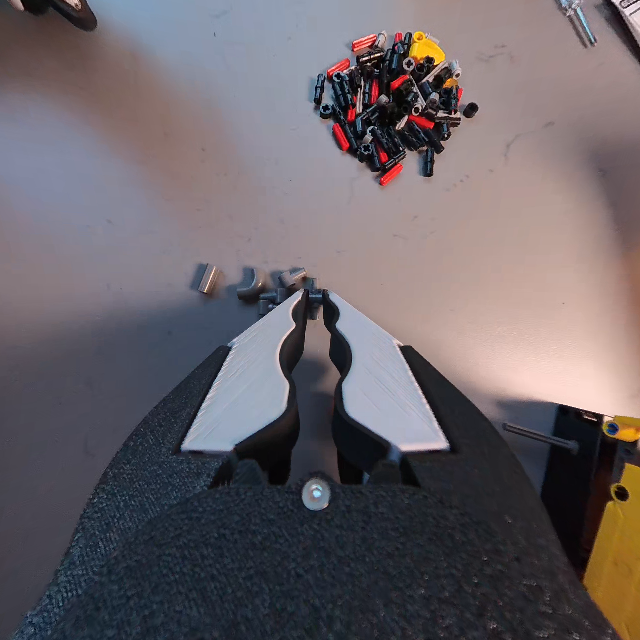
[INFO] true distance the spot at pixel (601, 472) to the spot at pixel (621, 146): 7.7 inches.
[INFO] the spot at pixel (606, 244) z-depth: 6.5 inches.
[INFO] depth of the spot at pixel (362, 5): 6.9 inches.
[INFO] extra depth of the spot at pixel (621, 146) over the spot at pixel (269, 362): 3.3 inches.
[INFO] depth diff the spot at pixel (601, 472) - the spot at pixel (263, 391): 1.9 inches.
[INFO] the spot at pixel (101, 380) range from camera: 5.8 inches.
